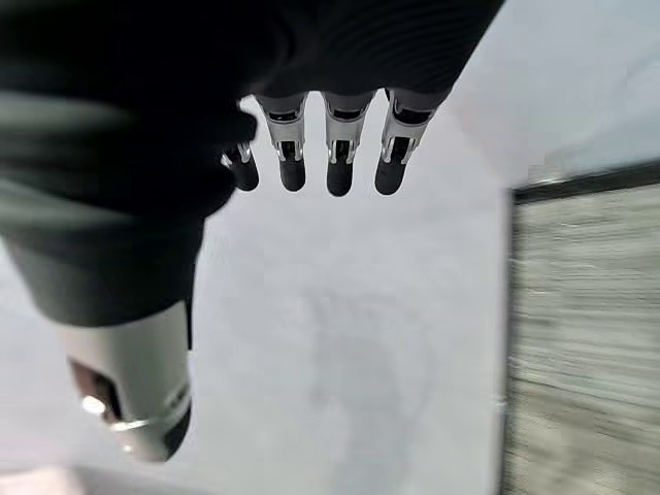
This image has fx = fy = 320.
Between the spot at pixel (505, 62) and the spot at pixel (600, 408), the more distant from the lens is the spot at pixel (600, 408).
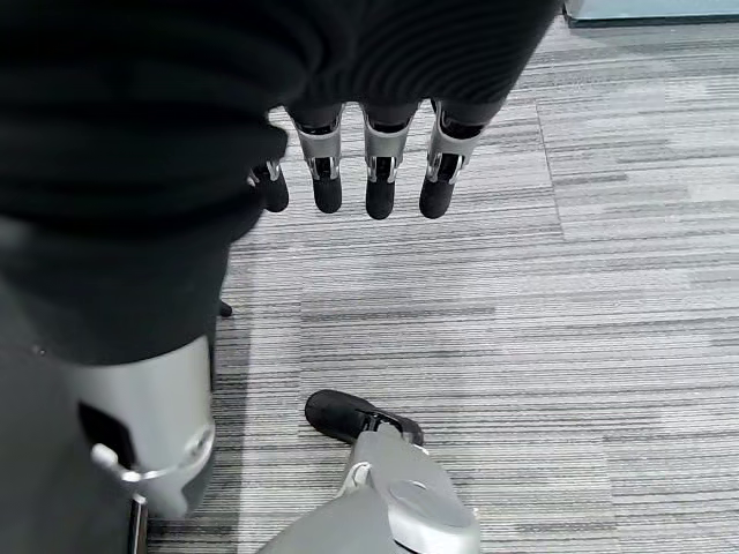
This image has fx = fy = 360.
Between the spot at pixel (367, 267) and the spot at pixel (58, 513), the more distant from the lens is the spot at pixel (367, 267).
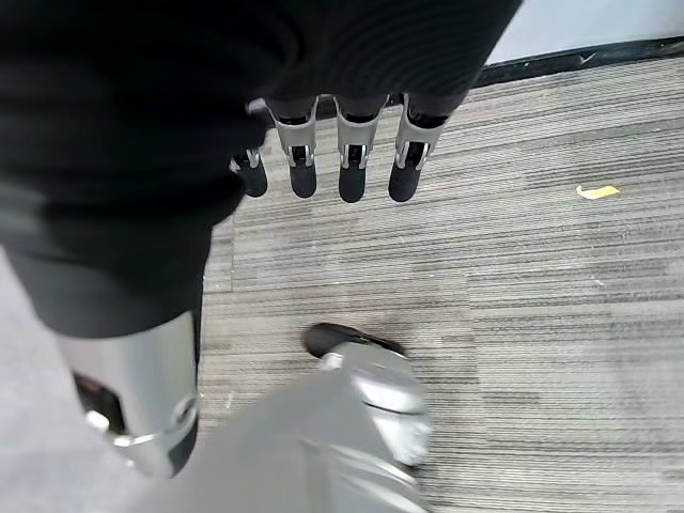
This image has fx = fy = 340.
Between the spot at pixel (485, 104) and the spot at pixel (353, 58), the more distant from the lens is the spot at pixel (485, 104).
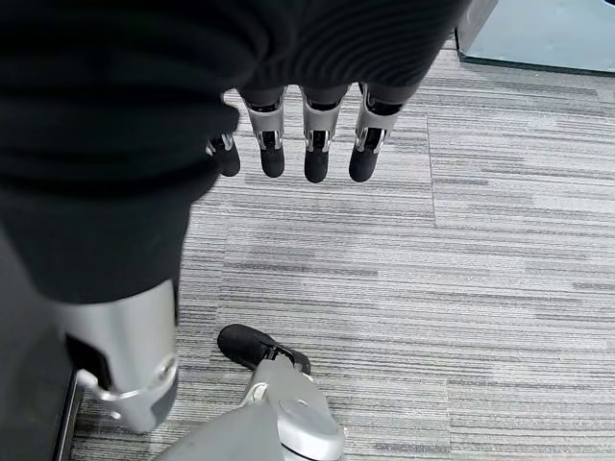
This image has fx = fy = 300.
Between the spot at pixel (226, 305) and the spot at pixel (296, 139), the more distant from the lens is the spot at pixel (296, 139).
